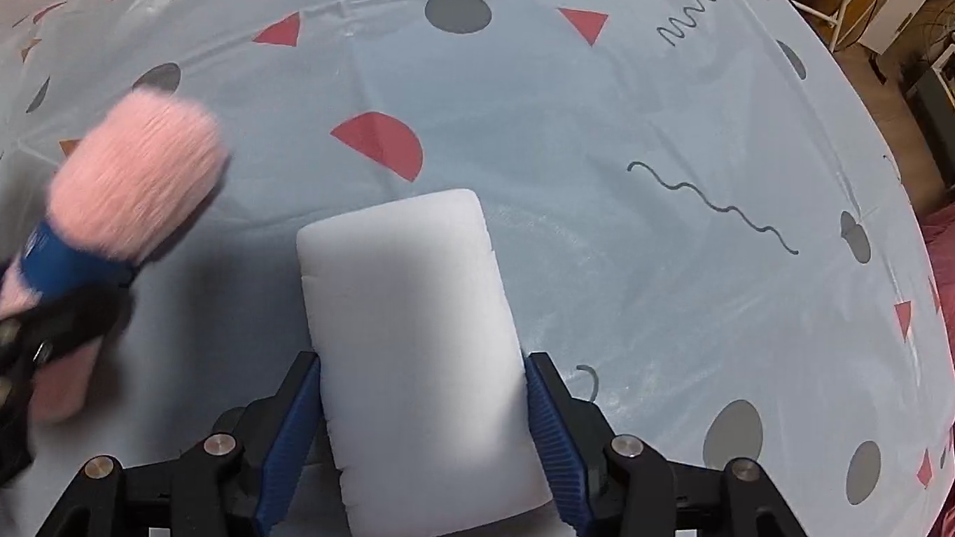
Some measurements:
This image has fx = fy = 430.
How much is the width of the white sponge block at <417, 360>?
About 0.06 m.
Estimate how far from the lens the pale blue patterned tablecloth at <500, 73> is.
Maybe 0.17 m.
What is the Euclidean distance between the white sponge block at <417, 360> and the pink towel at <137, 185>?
Roughly 0.10 m.
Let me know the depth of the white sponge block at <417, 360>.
I'd say 0.11 m.
